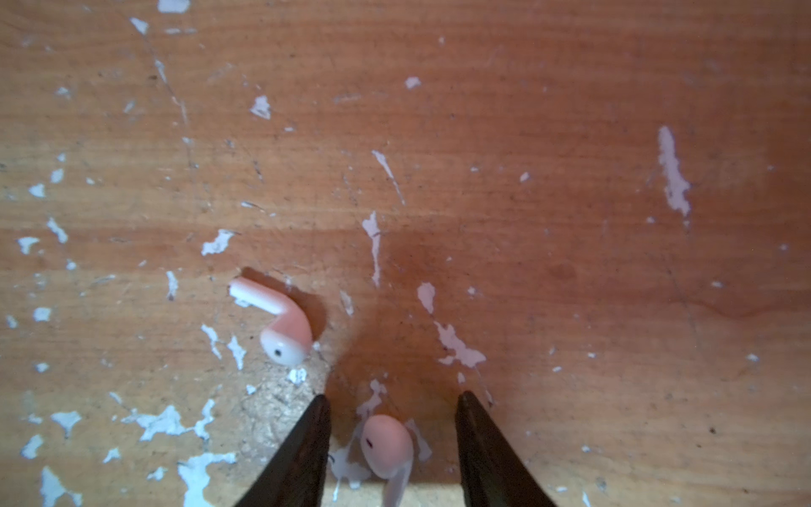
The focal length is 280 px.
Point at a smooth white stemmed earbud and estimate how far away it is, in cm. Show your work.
Pixel: (285, 336)
Opposite edges: (253, 281), (302, 361)
Span in pixels = √((302 − 253)² + (361 − 281)²) = 94 px
Actual span ≈ 3.0 cm
Distance = focal length × actual span ÷ span in pixels = 280 × 3.0 ÷ 94 = 8.9 cm
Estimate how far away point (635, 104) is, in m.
0.095
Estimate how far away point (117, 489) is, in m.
0.100
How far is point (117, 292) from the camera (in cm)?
9.7
